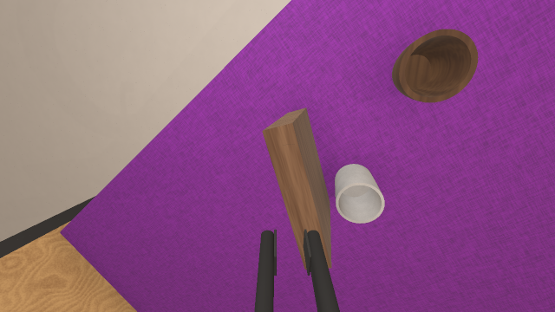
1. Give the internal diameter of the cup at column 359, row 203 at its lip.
4.3 cm.
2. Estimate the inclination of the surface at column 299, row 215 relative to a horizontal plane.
0°.
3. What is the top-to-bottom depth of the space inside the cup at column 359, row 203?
5.3 cm.
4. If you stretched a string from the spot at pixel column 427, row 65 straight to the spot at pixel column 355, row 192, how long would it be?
16.4 cm.
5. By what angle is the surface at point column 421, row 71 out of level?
0°.
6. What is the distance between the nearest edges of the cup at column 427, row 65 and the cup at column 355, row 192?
8.9 cm.
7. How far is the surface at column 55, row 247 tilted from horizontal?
90°.
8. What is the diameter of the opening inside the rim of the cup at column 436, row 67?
4.8 cm.
